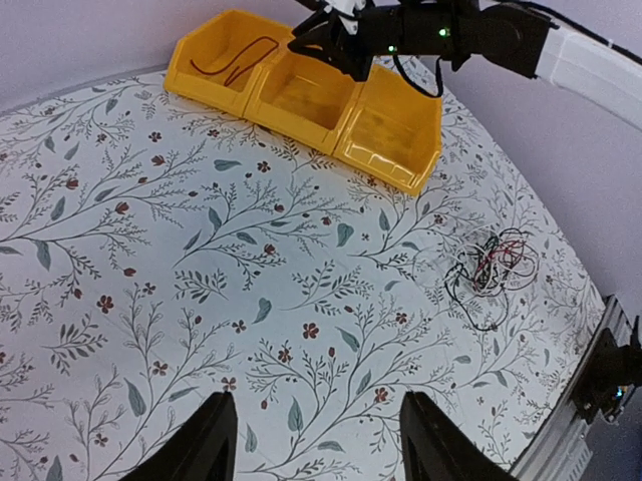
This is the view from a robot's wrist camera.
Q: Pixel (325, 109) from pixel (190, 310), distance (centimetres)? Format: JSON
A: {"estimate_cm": 34.4}
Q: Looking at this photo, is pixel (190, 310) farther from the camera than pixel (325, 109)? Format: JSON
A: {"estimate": false}
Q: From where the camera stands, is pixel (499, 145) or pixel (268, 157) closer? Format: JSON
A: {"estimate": "pixel (268, 157)"}
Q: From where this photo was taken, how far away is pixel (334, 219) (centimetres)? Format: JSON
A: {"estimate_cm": 39.5}
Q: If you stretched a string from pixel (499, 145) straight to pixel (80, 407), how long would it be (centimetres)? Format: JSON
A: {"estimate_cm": 83.0}
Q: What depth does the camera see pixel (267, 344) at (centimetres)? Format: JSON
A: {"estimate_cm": 30.3}
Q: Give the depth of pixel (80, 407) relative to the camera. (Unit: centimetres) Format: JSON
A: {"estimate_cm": 22.0}
